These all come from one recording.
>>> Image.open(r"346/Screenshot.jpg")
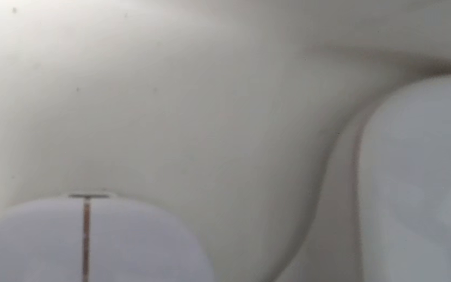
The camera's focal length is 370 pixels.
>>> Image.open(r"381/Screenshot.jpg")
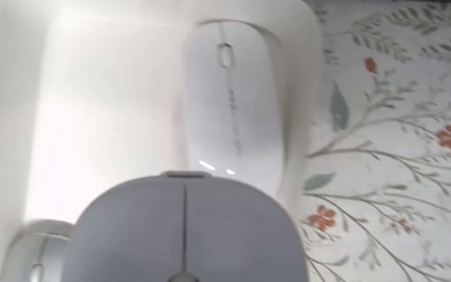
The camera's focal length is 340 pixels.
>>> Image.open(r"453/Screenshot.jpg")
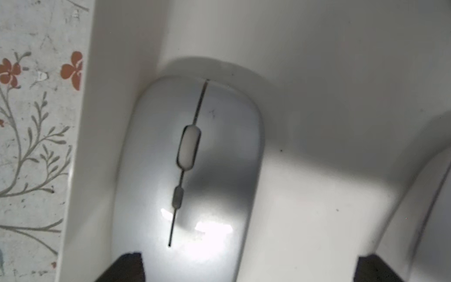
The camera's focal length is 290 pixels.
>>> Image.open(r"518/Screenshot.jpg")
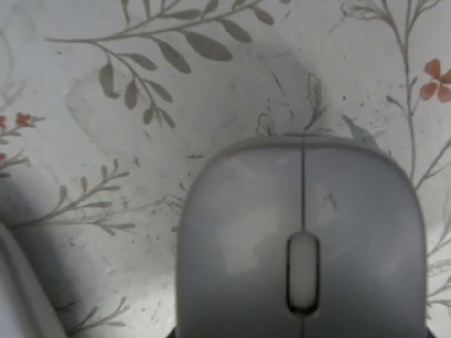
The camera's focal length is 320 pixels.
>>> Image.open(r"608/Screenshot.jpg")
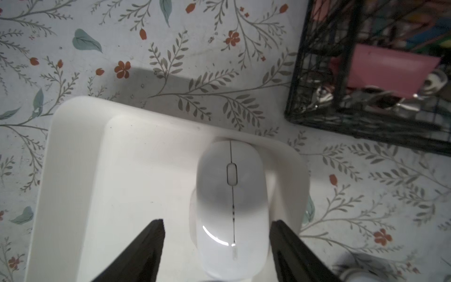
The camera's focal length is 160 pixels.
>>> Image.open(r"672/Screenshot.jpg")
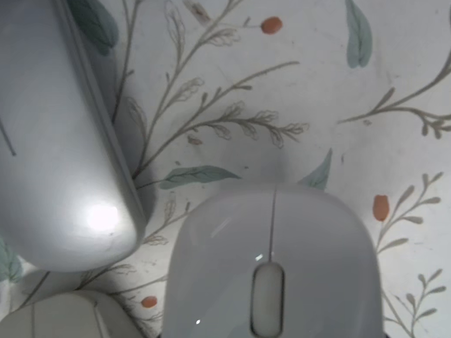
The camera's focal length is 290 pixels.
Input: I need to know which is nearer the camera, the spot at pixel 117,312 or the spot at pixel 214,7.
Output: spot at pixel 214,7
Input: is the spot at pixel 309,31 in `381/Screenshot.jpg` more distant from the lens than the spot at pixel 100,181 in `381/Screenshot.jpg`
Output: No
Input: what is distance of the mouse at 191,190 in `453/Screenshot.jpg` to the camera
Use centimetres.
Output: 11.7
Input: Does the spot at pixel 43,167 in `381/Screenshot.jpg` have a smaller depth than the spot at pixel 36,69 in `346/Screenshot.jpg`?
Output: No
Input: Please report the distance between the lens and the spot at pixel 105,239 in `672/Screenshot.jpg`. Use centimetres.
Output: 12.5
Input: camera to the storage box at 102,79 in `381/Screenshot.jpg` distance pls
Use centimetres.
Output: 22.4
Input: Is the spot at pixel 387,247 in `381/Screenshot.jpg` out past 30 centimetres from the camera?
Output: No
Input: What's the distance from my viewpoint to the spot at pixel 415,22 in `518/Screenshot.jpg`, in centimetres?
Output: 9.0
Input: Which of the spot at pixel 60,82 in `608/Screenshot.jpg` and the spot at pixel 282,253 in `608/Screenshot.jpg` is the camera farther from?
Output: spot at pixel 60,82 in `608/Screenshot.jpg`
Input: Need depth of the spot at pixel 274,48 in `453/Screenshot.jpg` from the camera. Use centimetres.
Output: 11.4
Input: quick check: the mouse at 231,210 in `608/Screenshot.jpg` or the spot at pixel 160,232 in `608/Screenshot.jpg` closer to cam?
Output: spot at pixel 160,232 in `608/Screenshot.jpg`
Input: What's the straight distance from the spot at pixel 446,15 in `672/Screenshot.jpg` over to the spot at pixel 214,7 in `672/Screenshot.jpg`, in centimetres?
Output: 9.0
